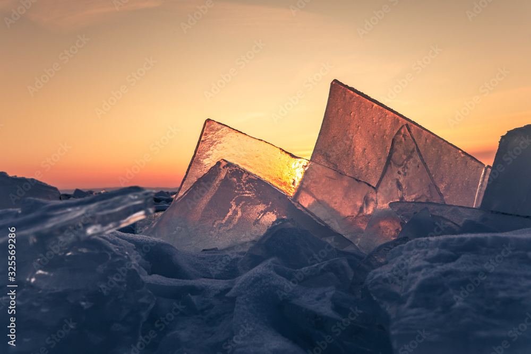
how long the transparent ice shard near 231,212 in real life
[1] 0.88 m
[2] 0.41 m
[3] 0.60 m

3

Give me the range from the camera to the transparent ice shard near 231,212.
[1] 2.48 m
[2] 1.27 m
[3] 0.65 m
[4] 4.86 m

2

